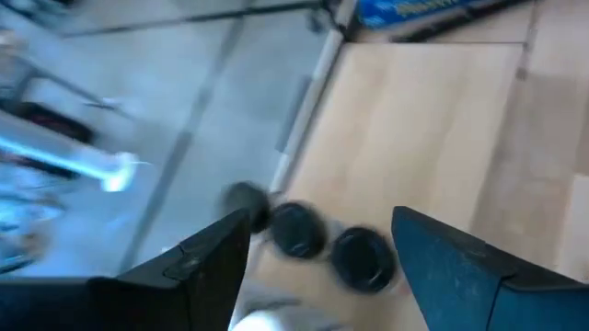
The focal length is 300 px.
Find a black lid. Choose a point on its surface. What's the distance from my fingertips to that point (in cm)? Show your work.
Where the fingertips would meet: at (324, 219), depth ≈ 11.0 cm
Black lid: at (363, 256), depth ≈ 18.8 cm
Forward = object depth − fingertip depth = 18.8 − 11.0 = 7.8 cm
Right of the fingertips ≈ 3.2 cm
Down from the fingertips ≈ 3.7 cm
Total distance = √(forward² + right² + down²) = √(7.8² + 3.2² + 3.7²) = 9.2 cm
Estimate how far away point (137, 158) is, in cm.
211.0
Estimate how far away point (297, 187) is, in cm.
35.4
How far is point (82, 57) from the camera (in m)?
3.358
